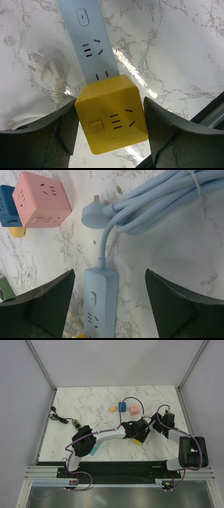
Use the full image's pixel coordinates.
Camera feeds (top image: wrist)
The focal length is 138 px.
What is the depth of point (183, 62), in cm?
21.6
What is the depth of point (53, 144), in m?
0.08
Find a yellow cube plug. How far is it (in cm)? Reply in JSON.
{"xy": [112, 117], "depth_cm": 12.4}
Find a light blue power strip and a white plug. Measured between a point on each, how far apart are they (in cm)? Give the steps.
Light blue power strip: pixel (92, 42), depth ≈ 16.4 cm
White plug: pixel (45, 70), depth ≈ 16.1 cm
Offset across the image ≈ 6.5 cm
Depth offset = 16.4 - 16.1 = 0.3 cm
Total distance = sqrt(offset across the image^2 + depth offset^2) = sqrt(6.5^2 + 0.3^2) = 6.5 cm
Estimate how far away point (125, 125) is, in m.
0.13
